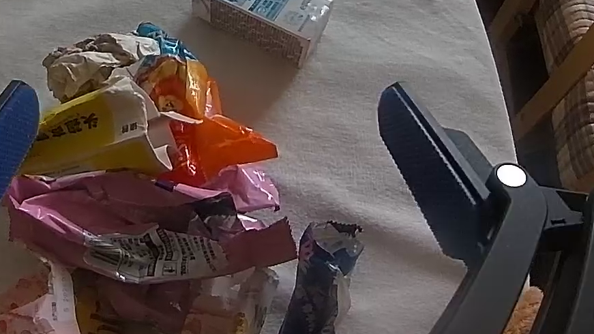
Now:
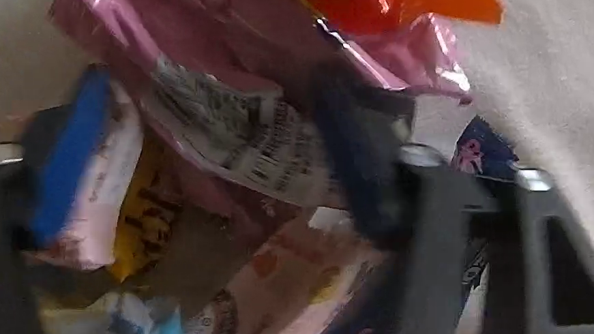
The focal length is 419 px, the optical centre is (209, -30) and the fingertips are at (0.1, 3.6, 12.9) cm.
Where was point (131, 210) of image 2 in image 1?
[89, 327]
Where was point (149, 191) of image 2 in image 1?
[97, 314]
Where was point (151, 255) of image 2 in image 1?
out of view
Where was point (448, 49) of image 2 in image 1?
[255, 180]
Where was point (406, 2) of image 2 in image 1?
[204, 166]
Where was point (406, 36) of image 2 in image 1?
[223, 180]
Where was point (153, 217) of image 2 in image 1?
[105, 330]
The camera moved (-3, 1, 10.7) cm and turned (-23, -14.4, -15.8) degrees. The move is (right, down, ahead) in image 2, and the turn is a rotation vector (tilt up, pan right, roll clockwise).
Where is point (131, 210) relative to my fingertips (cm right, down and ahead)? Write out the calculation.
Same point in image 1: (89, 327)
Lens distortion: too large to triangulate
Depth by eye: about 14.3 cm
Right of the camera: about -3.0 cm
Down from the camera: about 9.4 cm
From the fingertips = (right, down, depth) - fingertips = (-3.0, 9.4, 14.3) - (0.1, 3.6, 12.9) = (-3.1, 5.8, 1.4) cm
Would the fingertips close on that exact spot? no
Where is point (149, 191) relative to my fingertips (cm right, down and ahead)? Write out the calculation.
Same point in image 1: (97, 314)
Lens distortion: too large to triangulate
Depth by eye: about 14.8 cm
Right of the camera: about -2.4 cm
Down from the camera: about 8.7 cm
From the fingertips = (right, down, depth) - fingertips = (-2.4, 8.7, 14.8) - (0.1, 3.6, 12.9) = (-2.5, 5.1, 1.9) cm
Would the fingertips close on that exact spot? no
